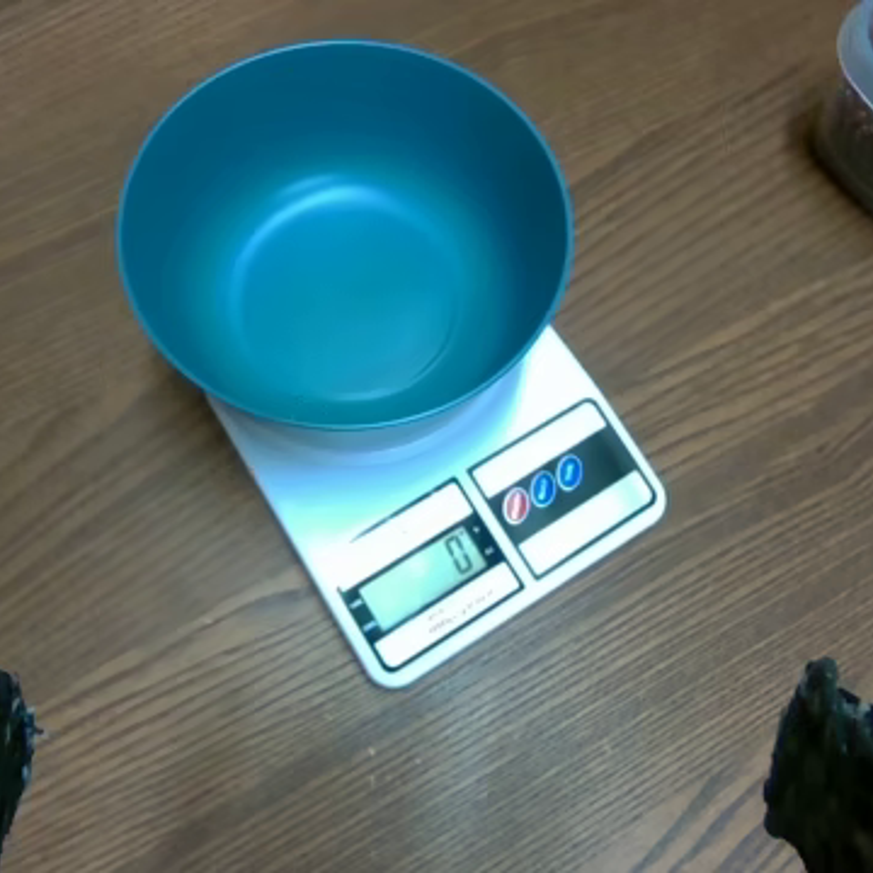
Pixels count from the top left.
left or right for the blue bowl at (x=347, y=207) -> left
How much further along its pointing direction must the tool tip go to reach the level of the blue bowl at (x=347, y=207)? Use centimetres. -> 30.0
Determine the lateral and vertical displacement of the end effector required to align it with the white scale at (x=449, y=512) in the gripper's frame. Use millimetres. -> 16 right, then 105 down
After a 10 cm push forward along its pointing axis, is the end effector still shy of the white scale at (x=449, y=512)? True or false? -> true
